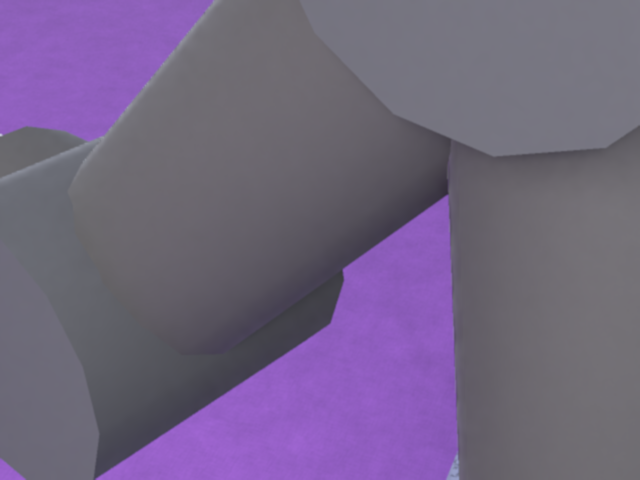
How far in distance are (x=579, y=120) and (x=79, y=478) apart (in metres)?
0.23

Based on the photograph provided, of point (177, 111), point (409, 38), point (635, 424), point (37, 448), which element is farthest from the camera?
point (37, 448)

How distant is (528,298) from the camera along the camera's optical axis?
0.785 ft

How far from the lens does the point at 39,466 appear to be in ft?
1.26

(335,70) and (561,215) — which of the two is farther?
(335,70)

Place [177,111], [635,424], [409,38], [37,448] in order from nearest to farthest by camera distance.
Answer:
[409,38]
[635,424]
[177,111]
[37,448]

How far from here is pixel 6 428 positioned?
0.39 m

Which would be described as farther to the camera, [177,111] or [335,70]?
[177,111]

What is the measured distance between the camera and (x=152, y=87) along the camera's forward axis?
31.5 cm

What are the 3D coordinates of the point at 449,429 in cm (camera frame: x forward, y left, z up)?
(145.9, -17.0, -24.9)

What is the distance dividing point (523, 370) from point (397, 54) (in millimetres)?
80

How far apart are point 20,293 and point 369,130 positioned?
14.2 centimetres

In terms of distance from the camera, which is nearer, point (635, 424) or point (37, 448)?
point (635, 424)

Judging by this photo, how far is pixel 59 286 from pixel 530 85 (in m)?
0.18

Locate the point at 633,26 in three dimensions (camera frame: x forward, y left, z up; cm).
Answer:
(17.8, -5.0, 3.4)

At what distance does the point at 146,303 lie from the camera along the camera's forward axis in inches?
13.36

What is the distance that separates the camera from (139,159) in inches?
12.30

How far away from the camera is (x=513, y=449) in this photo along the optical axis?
260mm

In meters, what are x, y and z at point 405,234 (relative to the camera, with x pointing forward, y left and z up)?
(1.856, -0.143, 0.009)

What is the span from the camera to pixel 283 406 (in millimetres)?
1485

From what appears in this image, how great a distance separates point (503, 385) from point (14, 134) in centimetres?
24.9

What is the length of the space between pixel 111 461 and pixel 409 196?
5.81 inches

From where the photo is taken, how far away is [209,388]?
384mm
